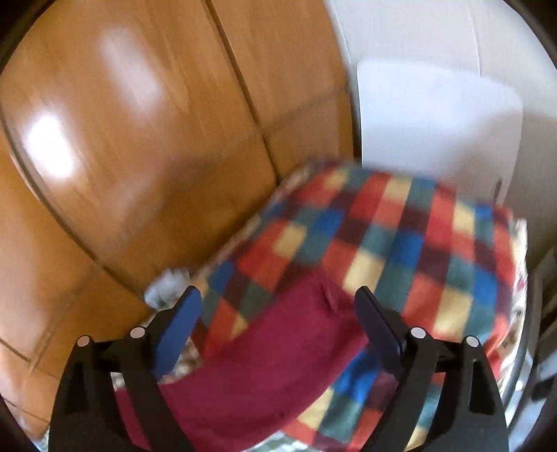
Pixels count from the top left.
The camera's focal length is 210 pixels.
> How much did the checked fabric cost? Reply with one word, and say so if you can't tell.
Unknown
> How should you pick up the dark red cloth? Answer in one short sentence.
Pinch a loose fold between your fingers and lift it slowly so it doesn't snag.
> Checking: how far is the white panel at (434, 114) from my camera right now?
Approximately 38.6 centimeters.
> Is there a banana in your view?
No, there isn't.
